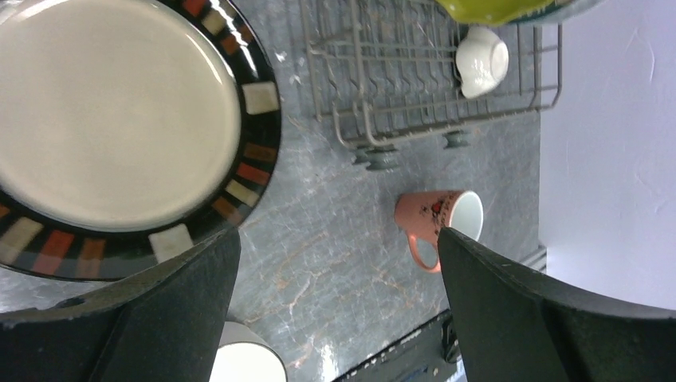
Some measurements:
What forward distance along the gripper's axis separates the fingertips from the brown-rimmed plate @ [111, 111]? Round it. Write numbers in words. eleven centimetres
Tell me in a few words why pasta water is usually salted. To season the pasta
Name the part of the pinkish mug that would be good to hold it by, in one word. Handle
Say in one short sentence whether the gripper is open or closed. The gripper is open.
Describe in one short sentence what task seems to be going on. The robot seems to be handling dishes around a drying rack.
